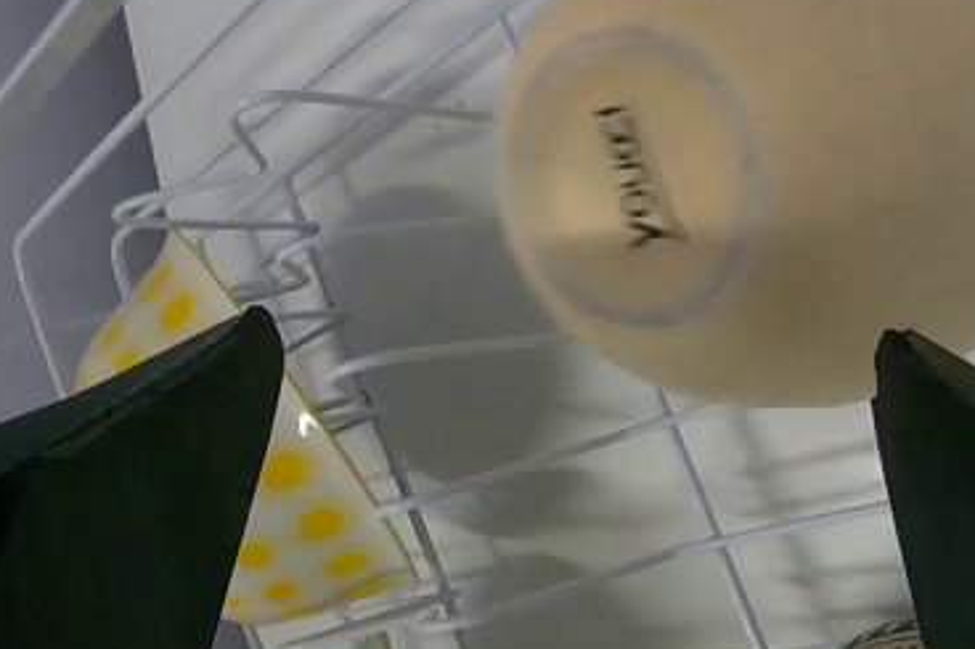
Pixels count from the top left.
In this picture, how far from the camera is the small scalloped patterned bowl at (316, 549)? Answer: 249 mm.
Measure the sideways offset of the small scalloped patterned bowl at (316, 549) from the jaws. Answer: 66 mm to the left.
Suppose you drive the end effector forward by 80 mm. Would you still come up short of the round tan bowl at (788, 136)? True or false? Answer: False.
Compute the lateral displacement of the round tan bowl at (788, 136) from the center of the fingertips. Answer: 32 mm to the right.
